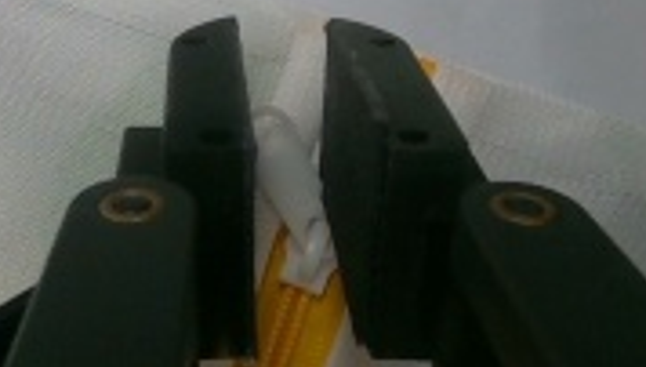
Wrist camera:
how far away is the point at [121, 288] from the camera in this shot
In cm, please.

6.3 cm

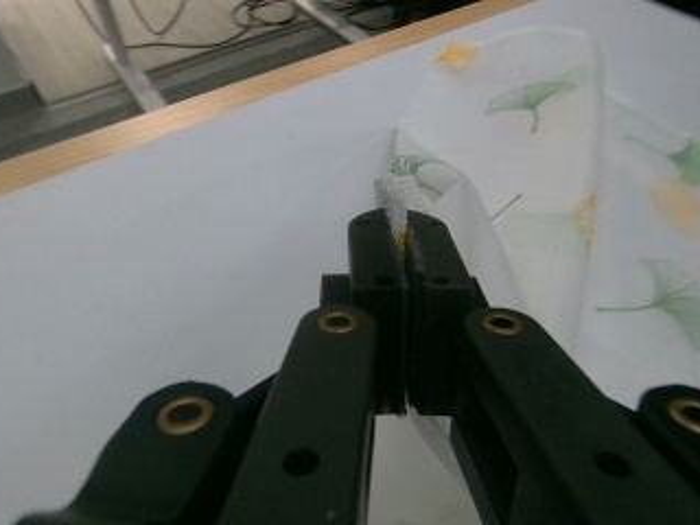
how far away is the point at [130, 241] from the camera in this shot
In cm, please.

26.6 cm

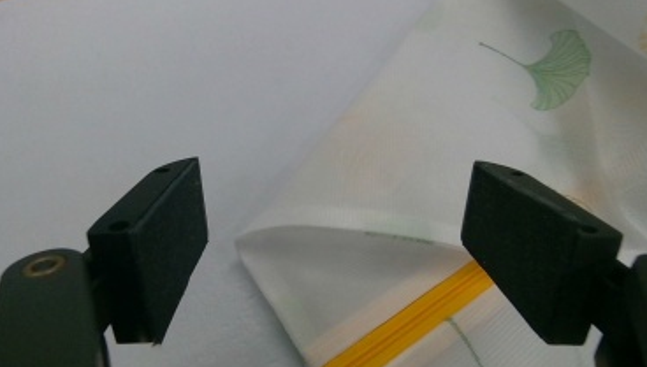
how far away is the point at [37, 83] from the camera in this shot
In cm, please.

23.4 cm

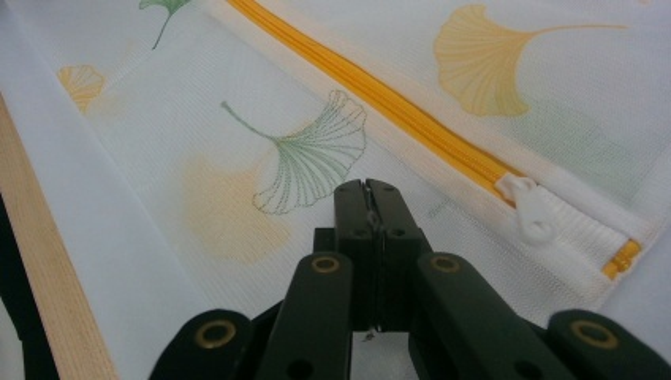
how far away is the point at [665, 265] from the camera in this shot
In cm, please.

8.9 cm

